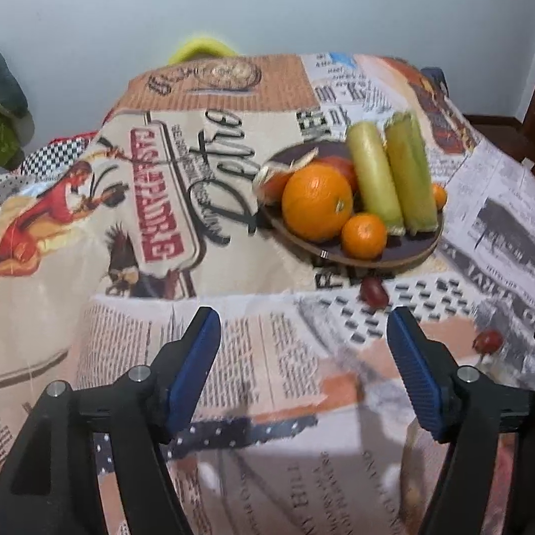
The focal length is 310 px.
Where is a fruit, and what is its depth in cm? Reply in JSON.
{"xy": [317, 197], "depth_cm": 23.6}
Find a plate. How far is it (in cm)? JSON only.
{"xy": [409, 249], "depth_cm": 27.2}
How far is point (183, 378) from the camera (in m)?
0.075
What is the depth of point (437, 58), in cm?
138.1
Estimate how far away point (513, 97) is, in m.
1.698
